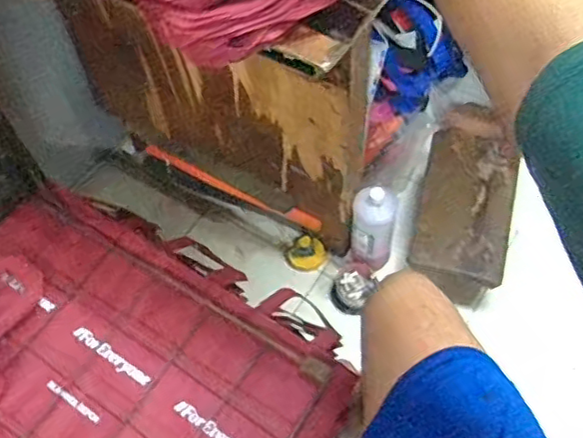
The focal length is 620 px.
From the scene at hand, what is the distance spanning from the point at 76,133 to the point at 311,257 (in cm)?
63.3

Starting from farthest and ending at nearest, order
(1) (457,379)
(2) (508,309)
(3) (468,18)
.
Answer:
(2) (508,309) > (1) (457,379) > (3) (468,18)

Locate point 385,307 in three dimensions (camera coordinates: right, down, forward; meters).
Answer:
(0.108, 0.101, 0.707)

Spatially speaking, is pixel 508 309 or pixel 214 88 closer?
pixel 214 88

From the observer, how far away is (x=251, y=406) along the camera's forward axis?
0.874m

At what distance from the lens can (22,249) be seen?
40.61 inches

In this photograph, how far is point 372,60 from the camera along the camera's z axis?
88.4 cm

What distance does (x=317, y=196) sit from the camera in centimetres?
115.2

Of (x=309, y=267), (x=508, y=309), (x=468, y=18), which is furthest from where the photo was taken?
(x=309, y=267)

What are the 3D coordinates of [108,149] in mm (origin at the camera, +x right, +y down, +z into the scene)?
(-439, -166, 1476)

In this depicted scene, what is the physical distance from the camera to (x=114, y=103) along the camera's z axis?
4.219 feet

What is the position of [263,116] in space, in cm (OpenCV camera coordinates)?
(-4.8, -17.1, 103.0)

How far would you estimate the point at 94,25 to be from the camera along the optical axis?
111.8 centimetres

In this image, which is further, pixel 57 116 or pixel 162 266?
pixel 57 116

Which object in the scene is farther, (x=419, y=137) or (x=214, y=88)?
(x=419, y=137)

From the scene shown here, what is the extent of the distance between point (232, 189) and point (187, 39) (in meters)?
0.799

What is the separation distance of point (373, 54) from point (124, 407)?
0.621 meters

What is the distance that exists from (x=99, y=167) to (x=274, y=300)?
67.1 centimetres

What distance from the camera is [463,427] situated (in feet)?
1.855

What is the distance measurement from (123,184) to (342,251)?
58.9cm

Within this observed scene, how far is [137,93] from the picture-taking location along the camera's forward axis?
3.999 feet

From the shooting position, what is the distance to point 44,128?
1413 mm

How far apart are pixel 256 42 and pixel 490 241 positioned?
2.544 feet
